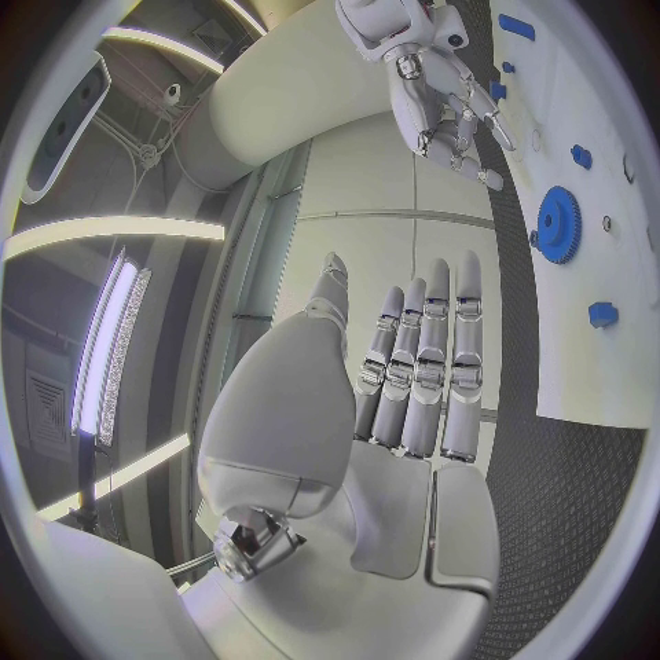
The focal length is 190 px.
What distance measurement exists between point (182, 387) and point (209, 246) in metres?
1.18

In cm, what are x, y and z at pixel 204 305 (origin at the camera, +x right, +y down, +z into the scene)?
(-118.2, -20.8, 148.5)

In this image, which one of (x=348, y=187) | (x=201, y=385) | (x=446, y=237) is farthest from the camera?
(x=201, y=385)

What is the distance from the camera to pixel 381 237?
1.08m

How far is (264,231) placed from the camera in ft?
5.82

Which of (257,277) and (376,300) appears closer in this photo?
(376,300)

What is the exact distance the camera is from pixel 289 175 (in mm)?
1766

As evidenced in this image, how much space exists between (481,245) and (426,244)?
1.071ft

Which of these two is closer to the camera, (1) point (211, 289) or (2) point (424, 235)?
(2) point (424, 235)

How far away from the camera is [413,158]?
1.04 m

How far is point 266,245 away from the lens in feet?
5.65

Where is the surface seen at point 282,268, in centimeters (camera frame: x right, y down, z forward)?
(-39.8, -41.3, 142.0)

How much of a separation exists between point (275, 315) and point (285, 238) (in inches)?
25.23

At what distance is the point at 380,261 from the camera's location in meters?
1.06

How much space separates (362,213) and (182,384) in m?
2.01

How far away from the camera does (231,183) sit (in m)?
1.65

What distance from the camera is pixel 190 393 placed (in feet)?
4.68

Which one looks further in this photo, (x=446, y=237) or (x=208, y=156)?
(x=208, y=156)

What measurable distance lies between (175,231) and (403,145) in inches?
73.29

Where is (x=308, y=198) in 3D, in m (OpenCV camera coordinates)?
(-0.202, -0.902, 1.403)

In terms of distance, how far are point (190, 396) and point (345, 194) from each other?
1932 mm

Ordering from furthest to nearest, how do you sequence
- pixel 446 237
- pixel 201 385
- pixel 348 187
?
pixel 201 385 > pixel 348 187 > pixel 446 237

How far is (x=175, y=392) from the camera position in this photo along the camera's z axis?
4.963ft
